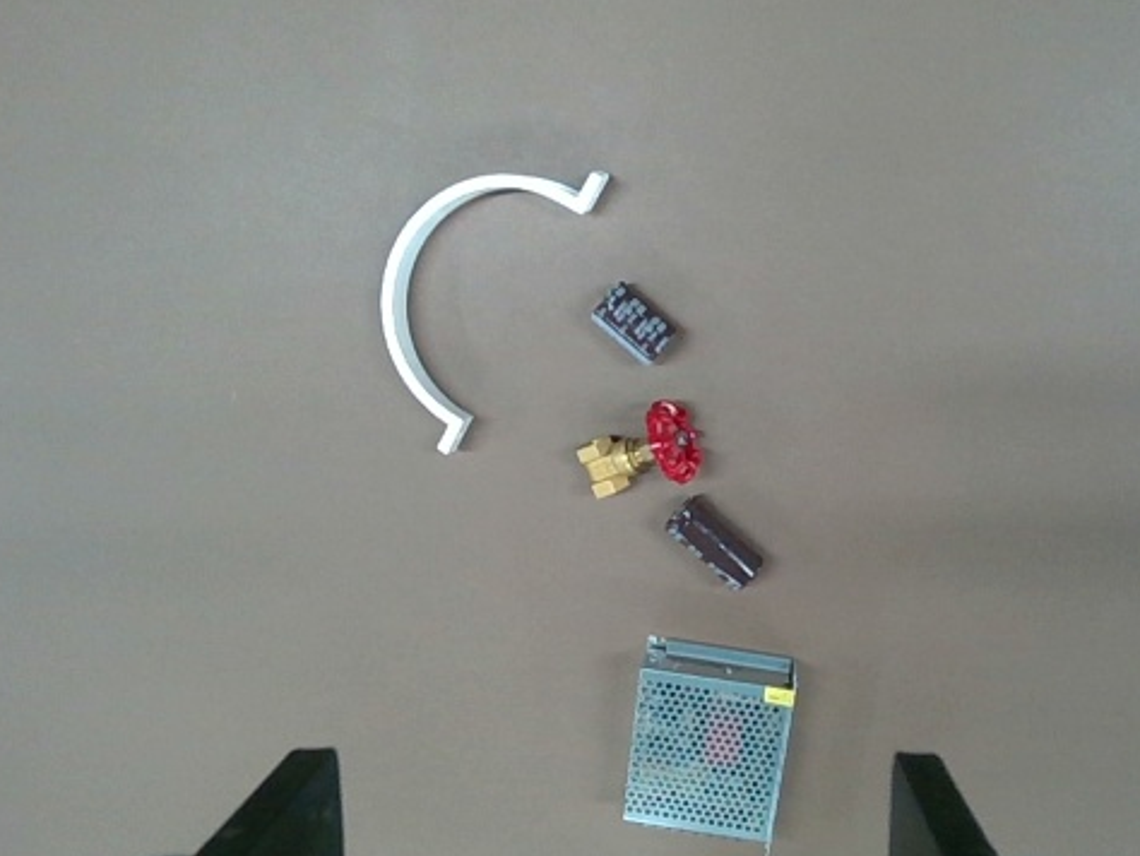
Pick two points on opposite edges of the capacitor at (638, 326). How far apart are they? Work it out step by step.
Real size ≈ 5.1 cm
Edge pixels: (603, 296), (667, 351)
Size in the image = √((667 - 603)² + (351 - 296)²) = 84 px
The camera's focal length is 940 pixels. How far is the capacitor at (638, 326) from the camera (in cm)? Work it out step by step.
Depth = focal length × real size / size in the image = 940 × 5.1 / 84 = 57.1 cm
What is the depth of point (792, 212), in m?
0.564
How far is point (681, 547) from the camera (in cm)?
61.1
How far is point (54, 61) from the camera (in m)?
0.586
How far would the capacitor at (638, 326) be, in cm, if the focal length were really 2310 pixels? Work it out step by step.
Depth = focal length × real size / size in the image = 2310 × 5.1 / 84 = 140.2 cm
